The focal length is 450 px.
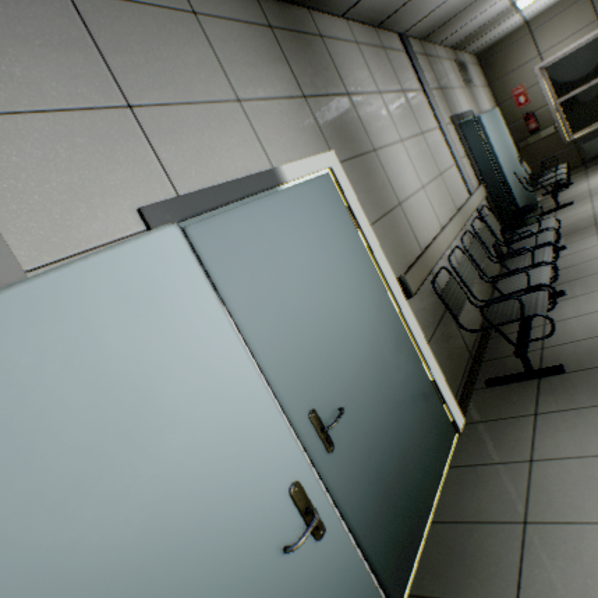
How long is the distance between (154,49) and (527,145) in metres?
10.8

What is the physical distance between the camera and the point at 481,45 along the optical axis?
995 centimetres

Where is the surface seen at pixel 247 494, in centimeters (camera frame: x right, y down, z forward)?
(-17, 62, 136)

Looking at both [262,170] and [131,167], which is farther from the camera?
[262,170]

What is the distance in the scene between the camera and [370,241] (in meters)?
3.17

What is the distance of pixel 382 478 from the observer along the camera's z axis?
2350mm

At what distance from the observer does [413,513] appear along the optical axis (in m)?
2.48

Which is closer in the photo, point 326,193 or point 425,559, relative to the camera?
point 425,559

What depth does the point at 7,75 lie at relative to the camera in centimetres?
141

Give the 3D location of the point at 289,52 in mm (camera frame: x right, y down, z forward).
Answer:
(-93, -1664, 3193)

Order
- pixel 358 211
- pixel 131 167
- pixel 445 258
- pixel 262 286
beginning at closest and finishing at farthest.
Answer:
pixel 131 167 → pixel 262 286 → pixel 358 211 → pixel 445 258

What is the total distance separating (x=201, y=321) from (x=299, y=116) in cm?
202

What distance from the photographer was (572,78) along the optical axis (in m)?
10.5

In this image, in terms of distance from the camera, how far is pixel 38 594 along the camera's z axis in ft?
2.84

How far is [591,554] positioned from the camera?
204cm

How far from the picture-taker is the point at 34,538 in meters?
0.89

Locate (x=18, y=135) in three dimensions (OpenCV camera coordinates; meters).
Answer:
(-0.90, -0.52, 1.37)

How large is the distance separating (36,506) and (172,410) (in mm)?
426

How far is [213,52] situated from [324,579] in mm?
2524

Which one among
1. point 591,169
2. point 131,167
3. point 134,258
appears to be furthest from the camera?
point 591,169

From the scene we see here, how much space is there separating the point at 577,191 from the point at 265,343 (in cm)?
903

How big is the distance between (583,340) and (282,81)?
303 centimetres

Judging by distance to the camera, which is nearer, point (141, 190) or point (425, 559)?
point (141, 190)
